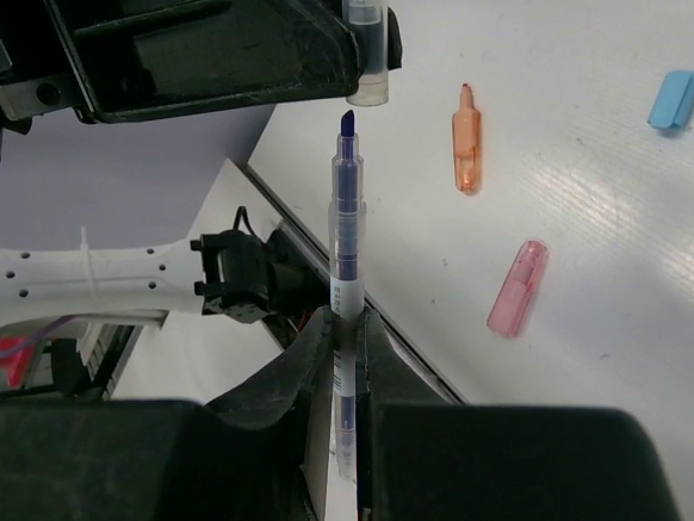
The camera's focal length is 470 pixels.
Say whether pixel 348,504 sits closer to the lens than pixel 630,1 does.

Yes.

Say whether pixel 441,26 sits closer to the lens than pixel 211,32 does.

No.

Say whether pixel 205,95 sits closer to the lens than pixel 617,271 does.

Yes.

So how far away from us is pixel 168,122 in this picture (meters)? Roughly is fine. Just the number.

0.68

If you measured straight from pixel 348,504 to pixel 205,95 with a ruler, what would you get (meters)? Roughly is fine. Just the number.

0.10

